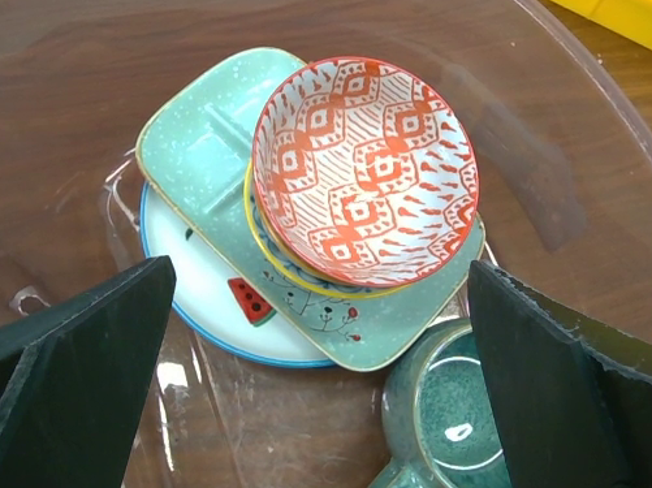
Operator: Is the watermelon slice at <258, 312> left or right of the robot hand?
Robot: left
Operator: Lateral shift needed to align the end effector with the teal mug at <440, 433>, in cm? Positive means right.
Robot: +6.8
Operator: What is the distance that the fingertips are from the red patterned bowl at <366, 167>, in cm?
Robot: 15.2
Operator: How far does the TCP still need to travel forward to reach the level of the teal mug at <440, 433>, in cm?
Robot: 1.6
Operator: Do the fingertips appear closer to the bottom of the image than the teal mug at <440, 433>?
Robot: no
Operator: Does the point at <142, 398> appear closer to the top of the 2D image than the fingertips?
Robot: no
